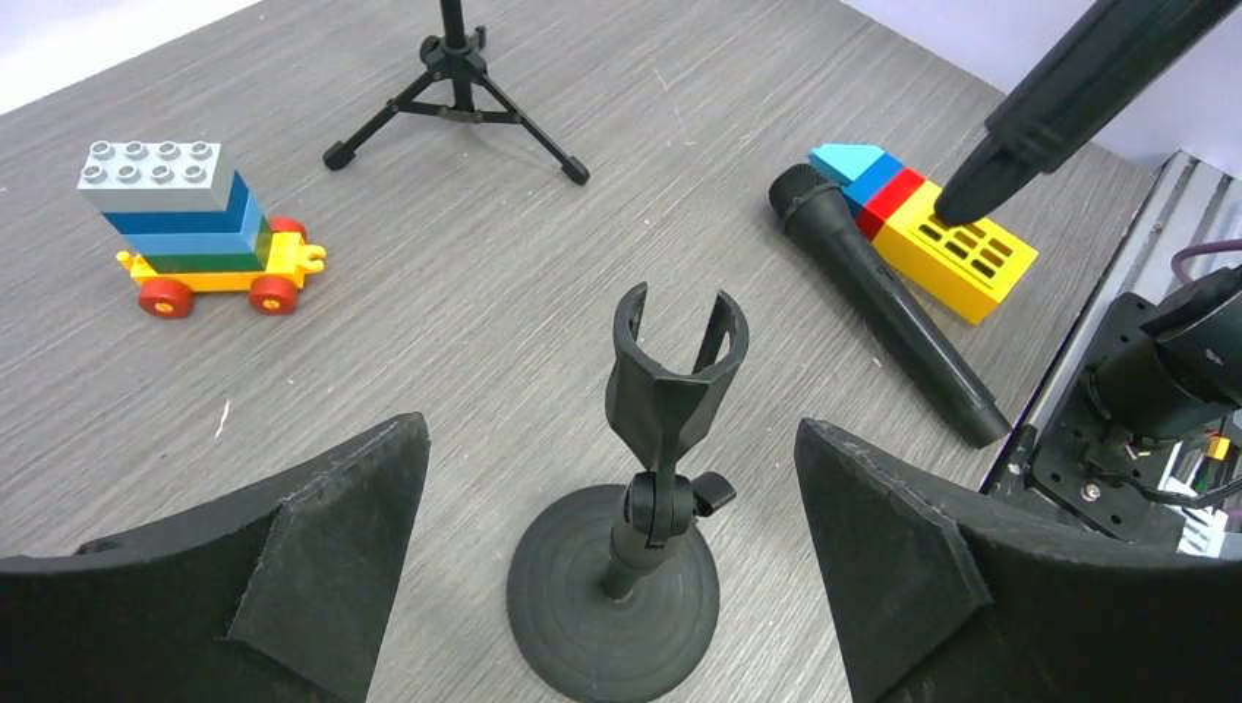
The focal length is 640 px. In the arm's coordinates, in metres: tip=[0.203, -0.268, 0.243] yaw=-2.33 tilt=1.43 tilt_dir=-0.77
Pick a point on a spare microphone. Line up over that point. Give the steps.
Spare microphone: pixel (880, 300)
Going straight down, the gripper lands at: (576, 605)
Offset right in the image ≈ 0.199 m
Offset up in the image ≈ 0.193 m
Image right, in the arm's axes = (cos(yaw), sin(yaw)) = (cos(-2.33), sin(-2.33)) = (-0.688, -0.725)
Image up, in the arm's axes = (-sin(yaw), cos(yaw)) = (0.725, -0.688)
Move = offset right × image right + offset up × image up = 0.199 × (-0.688, -0.725) + 0.193 × (0.725, -0.688) = (0.003, -0.277) m
Goal = tip + move = (0.203, -0.268) + (0.003, -0.277) = (0.206, -0.545) m
Length of the move = √(0.003² + (-0.277)²) = 0.277 m
Lined up before moving (within 0.02 m)? 0.277 ≥ 0.02, so no
